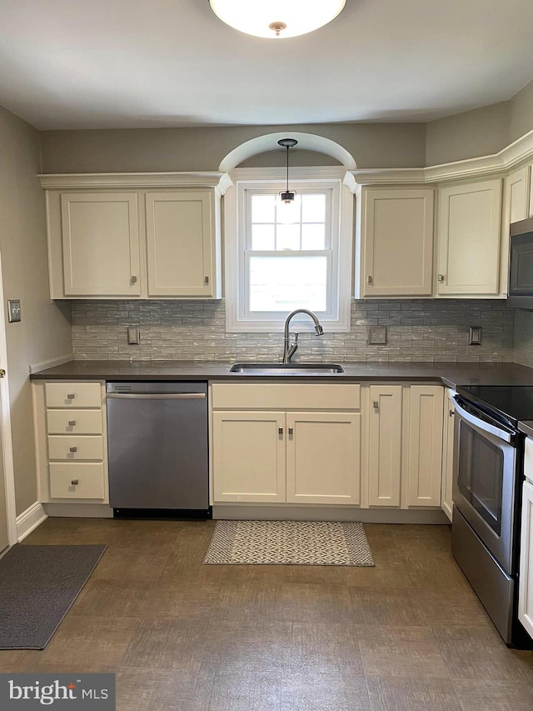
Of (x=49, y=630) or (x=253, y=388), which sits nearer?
(x=49, y=630)

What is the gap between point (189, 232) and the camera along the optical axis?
3.28 metres

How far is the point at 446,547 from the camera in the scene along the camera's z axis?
2803 mm

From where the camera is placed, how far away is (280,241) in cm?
367

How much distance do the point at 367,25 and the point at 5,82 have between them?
176 centimetres

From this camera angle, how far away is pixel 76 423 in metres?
3.10

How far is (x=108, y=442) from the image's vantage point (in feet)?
10.2

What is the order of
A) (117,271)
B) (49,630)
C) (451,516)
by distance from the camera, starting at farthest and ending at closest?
(117,271), (451,516), (49,630)

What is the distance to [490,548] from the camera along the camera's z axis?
2150 mm

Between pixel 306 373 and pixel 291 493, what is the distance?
729mm

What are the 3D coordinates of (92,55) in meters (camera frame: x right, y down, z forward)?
(-0.77, -1.33, 2.31)

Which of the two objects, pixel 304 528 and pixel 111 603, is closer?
pixel 111 603

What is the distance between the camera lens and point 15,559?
2678 mm

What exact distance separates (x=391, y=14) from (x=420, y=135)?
1.32 m

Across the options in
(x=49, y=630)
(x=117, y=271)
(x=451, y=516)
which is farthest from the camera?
(x=117, y=271)

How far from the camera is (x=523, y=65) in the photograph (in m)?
2.42

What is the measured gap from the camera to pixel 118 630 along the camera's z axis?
2.12m

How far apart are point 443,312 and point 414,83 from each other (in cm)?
147

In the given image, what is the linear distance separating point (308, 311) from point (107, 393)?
1.37 m

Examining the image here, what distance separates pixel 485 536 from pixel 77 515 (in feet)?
7.70

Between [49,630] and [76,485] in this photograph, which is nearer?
[49,630]

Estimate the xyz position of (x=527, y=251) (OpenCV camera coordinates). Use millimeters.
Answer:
(1274, -508, 2533)

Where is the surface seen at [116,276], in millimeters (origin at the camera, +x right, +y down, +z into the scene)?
(-964, -507, 3328)
